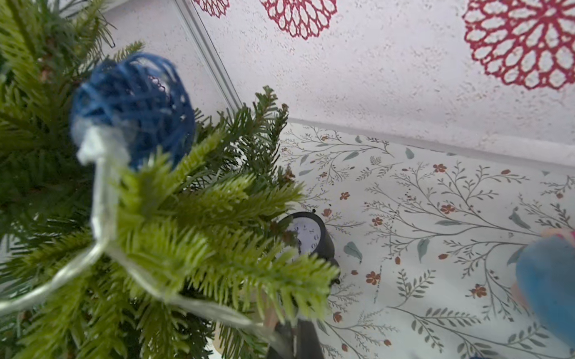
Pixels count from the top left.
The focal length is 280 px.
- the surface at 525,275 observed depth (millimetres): 235
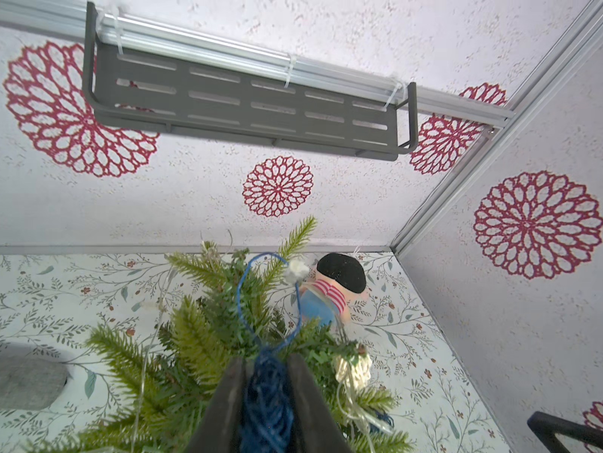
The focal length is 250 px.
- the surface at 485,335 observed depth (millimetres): 678
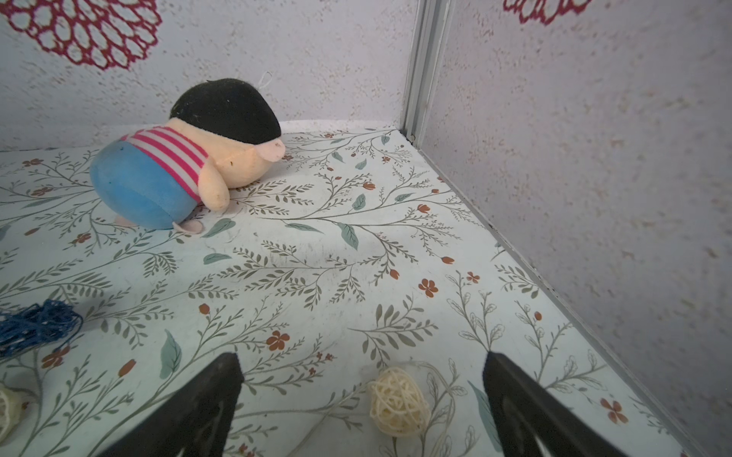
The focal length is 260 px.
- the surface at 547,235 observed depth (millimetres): 289
